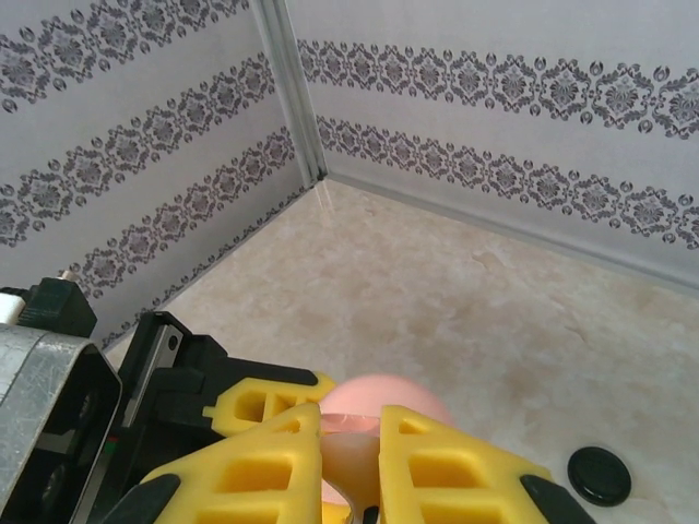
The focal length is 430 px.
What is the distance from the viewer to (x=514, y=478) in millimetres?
63

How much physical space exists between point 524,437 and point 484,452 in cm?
40.6

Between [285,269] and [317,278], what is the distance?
61 millimetres

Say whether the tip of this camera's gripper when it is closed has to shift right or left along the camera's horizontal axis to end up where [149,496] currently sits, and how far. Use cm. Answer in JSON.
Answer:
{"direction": "left", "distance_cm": 2.8}

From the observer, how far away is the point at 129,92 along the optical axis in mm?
577

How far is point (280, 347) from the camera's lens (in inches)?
21.96

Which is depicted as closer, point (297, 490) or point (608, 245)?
point (297, 490)

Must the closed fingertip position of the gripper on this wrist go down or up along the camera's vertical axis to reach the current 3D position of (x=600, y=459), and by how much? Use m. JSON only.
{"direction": "down", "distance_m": 0.136}

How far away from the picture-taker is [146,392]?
0.148m

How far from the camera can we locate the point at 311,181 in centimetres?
88.7

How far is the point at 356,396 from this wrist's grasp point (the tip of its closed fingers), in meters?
0.040

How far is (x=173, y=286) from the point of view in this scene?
736 mm

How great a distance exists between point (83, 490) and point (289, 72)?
74.5cm

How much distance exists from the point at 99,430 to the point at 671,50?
532 millimetres

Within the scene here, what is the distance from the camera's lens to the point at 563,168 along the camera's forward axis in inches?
21.47

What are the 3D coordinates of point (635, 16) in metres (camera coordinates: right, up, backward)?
(0.271, 0.238, -0.404)

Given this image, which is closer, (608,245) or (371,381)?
(371,381)

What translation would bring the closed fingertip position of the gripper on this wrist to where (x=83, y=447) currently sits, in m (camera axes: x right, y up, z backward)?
(-0.067, -0.010, -0.013)

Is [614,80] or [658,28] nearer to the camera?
[658,28]

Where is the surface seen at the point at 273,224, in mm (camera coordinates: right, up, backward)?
(-134, 74, -756)

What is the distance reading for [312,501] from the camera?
62mm

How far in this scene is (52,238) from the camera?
22.40 inches

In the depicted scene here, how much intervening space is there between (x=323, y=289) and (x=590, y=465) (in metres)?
0.376

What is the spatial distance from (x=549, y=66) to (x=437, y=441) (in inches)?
20.66

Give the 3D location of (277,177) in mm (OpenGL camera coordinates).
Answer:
(-139, 173, -832)

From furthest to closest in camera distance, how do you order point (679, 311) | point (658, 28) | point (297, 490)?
point (679, 311) > point (658, 28) > point (297, 490)

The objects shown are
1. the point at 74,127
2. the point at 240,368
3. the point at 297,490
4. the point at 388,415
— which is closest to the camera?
the point at 297,490
